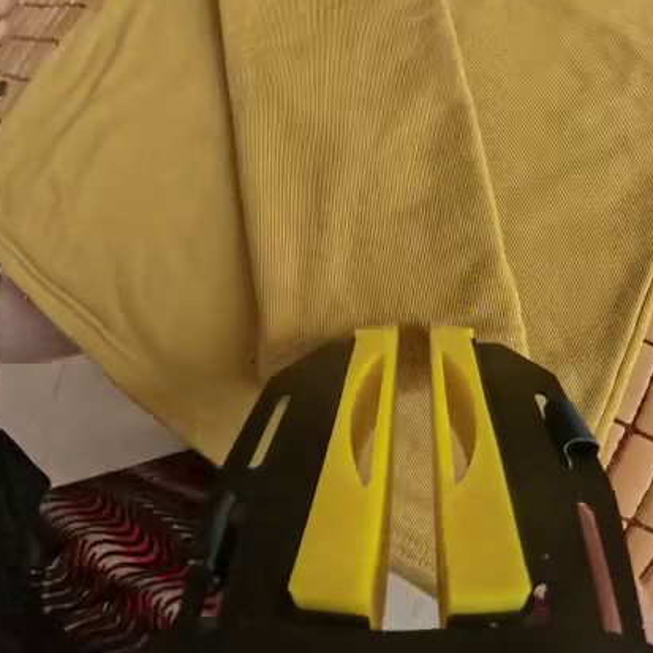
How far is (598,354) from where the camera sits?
16.6 cm

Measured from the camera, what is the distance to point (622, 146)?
0.560 feet

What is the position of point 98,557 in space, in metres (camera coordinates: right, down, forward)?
(-0.203, 0.194, 0.331)

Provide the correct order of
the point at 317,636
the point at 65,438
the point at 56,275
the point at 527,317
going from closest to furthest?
the point at 317,636 < the point at 527,317 < the point at 56,275 < the point at 65,438

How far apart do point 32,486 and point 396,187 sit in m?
0.373

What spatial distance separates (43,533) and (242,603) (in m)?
0.393

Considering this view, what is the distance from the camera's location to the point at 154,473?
0.519 meters

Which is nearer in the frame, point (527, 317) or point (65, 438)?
point (527, 317)

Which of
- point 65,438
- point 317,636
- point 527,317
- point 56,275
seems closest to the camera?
point 317,636

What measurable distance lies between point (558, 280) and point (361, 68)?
14.3cm

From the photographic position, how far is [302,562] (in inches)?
2.53

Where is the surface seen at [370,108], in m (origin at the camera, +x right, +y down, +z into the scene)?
(0.018, -0.105, 0.198)

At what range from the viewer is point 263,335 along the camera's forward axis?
19.9 centimetres

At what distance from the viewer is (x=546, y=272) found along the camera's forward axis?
0.176 m

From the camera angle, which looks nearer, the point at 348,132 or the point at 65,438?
the point at 348,132

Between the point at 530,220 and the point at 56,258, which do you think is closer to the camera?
the point at 530,220

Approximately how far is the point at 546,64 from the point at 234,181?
0.562ft

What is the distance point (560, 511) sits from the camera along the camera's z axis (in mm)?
63

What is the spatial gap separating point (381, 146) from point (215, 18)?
15.1cm

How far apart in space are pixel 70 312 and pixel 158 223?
7.9cm

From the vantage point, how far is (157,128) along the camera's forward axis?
23.5cm

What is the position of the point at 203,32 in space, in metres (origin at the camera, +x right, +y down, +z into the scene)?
(-0.083, -0.178, 0.236)

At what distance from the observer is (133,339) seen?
22.8 cm
